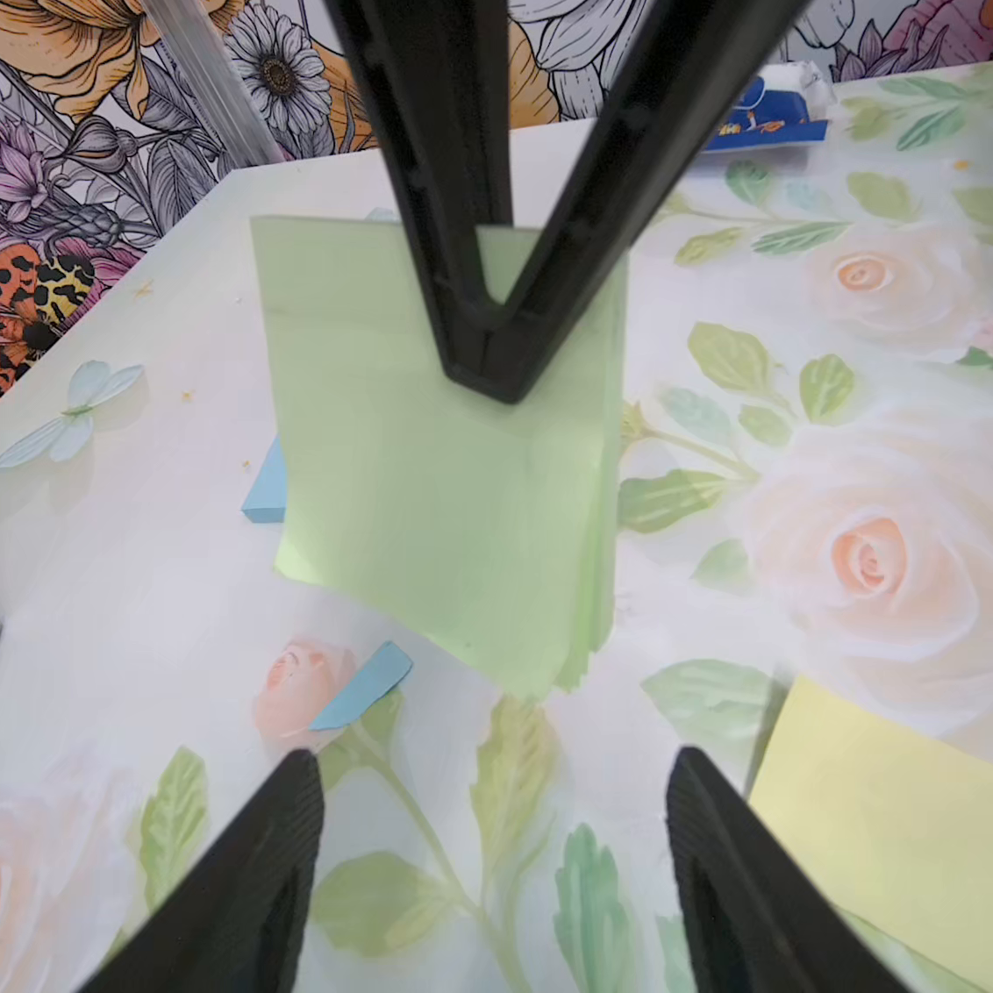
> Is the small blue scrap near 264,504 left or right of the robot hand?
left
> The small blue scrap near 264,504 — depth? Round it.
0.31m
